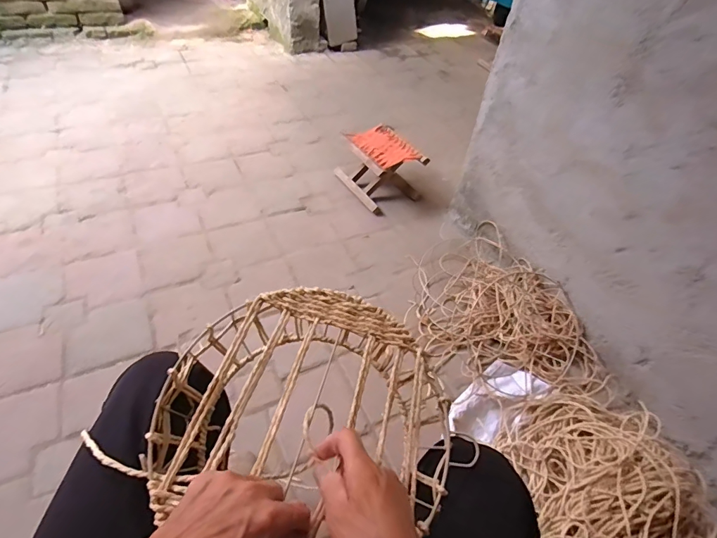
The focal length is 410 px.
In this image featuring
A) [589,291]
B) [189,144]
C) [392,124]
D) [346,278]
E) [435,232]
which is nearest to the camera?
[589,291]

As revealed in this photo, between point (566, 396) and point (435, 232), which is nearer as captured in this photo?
point (566, 396)

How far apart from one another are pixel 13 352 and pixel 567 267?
1456 mm

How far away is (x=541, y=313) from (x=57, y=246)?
1477mm

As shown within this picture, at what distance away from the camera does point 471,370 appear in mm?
1079

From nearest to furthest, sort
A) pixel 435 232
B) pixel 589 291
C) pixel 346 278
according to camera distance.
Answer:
pixel 589 291, pixel 346 278, pixel 435 232

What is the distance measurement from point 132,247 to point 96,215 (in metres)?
0.220

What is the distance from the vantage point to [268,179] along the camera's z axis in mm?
1632

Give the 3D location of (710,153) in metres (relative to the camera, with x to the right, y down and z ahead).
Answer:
(0.658, -0.217, 0.773)

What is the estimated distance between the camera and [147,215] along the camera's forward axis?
142.4 cm

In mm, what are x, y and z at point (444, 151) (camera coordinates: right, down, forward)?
(388, -529, 1867)

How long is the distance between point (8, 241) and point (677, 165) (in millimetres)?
1798

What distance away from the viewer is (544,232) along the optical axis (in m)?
1.198

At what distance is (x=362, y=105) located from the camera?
7.048 ft

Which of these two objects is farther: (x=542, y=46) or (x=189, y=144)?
(x=189, y=144)

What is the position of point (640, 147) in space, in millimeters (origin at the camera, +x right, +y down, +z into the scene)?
(605, -260, 886)

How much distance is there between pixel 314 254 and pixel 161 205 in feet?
1.955

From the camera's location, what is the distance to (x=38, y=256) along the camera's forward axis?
125.7 centimetres

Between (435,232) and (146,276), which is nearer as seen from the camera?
(146,276)

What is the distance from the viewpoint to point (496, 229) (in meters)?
1.359

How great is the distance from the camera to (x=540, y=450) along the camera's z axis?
92.7 cm

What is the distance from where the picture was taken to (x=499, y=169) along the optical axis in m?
1.271

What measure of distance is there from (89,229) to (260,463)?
1.269m
